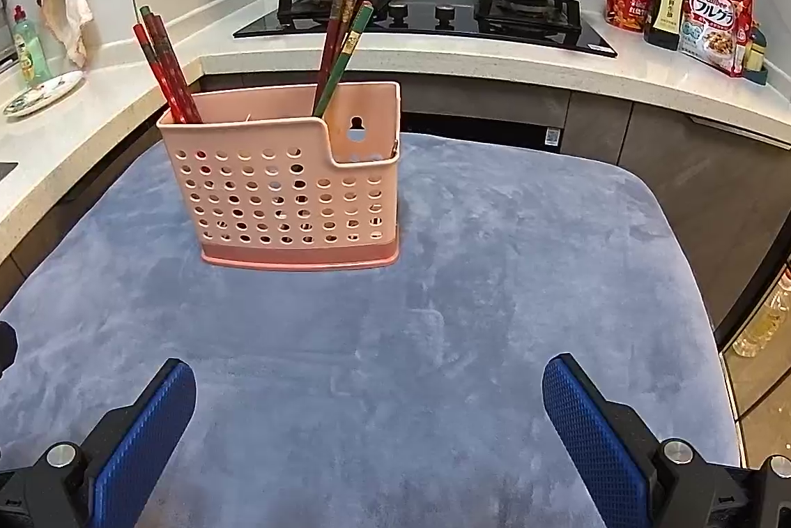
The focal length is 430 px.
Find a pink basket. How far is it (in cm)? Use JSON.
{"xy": [276, 191], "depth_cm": 32.7}
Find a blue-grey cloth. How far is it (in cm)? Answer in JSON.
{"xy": [369, 502], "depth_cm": 23.3}
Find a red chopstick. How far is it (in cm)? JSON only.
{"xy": [141, 33], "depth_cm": 29.0}
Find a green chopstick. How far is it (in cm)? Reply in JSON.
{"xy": [365, 11], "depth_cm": 27.3}
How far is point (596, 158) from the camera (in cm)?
71.4
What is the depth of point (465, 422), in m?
0.271
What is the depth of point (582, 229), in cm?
40.7
